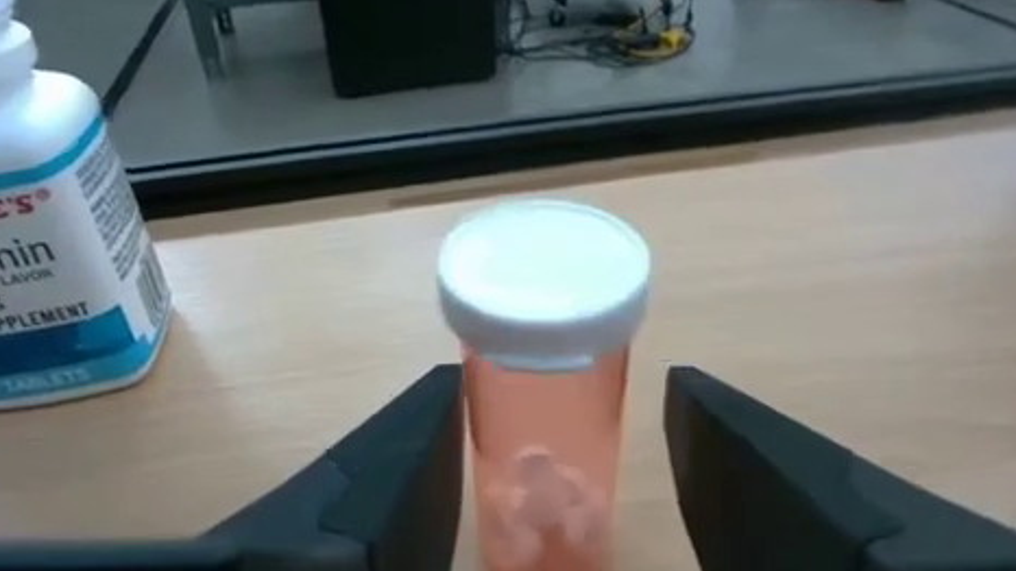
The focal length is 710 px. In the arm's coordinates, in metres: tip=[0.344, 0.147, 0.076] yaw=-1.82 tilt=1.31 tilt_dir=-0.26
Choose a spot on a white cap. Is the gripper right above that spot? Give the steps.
White cap: pixel (546, 280)
Where the gripper would land: (568, 395)
Error right in the picture ≈ -0.006 m
Error up in the picture ≈ -0.015 m, after correcting for the viewing angle (in raw pixels, the point is above the landing spot)
Picture right, in the arm's axes = (cos(yaw), sin(yaw)) = (cos(-1.82), sin(-1.82)) = (-0.247, -0.969)
Picture up, in the arm's axes = (-sin(yaw), cos(yaw)) = (0.969, -0.247)
Move = error right × picture right + error up × picture up = -0.006 × (-0.247, -0.969) + (-0.015) × (0.969, -0.247) = (-0.013, 0.010) m
Target = tip + move = (0.344, 0.147) + (-0.013, 0.010) = (0.331, 0.157) m
Distance to move = √((-0.013)² + 0.010²) = 0.016 m
Lined up (within 0.02 m)? 0.016 < 0.02, so yes
